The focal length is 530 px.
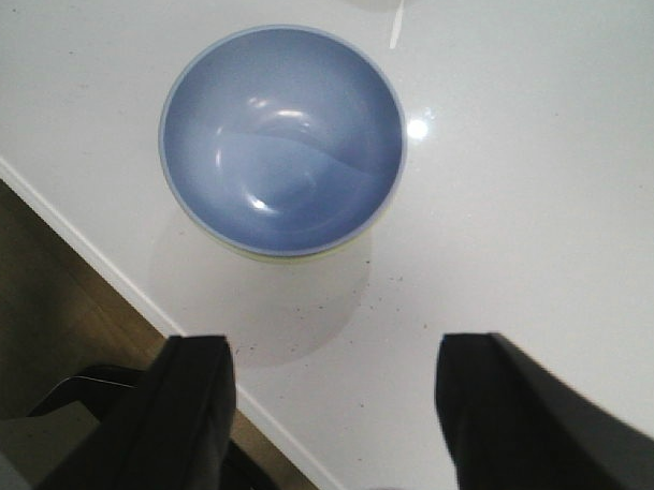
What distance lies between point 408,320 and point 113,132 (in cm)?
23.7

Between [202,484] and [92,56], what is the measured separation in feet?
1.239

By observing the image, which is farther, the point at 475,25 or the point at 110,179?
the point at 475,25

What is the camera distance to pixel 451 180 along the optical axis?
1.181 ft

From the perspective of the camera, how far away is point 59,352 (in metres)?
0.981

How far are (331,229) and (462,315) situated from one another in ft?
0.325

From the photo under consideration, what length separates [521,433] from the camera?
0.087 metres

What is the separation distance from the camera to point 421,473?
0.995 ft

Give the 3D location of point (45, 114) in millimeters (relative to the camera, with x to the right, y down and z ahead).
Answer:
(-196, -91, 368)

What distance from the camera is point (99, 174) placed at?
1.165 feet

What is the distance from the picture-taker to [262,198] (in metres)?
0.335

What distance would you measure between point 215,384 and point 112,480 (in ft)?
0.083

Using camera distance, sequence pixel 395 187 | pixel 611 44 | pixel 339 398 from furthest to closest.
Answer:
pixel 611 44 > pixel 339 398 > pixel 395 187

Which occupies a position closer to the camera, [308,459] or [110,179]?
[308,459]

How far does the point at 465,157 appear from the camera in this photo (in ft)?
1.201

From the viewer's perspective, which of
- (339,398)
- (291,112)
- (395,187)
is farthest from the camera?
(291,112)

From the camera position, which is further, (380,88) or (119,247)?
(119,247)

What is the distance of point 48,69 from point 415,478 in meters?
0.367

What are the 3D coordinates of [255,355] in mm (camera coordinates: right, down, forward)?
(-43, 67, 321)

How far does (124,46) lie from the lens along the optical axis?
38.7 centimetres

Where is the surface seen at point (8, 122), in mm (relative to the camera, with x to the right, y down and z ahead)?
(-221, -85, 366)

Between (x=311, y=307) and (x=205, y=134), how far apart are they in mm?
124

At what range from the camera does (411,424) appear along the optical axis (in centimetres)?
31.1
